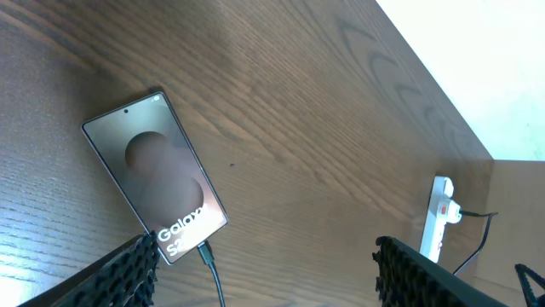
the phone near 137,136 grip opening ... 0.078 metres
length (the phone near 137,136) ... 0.159 metres
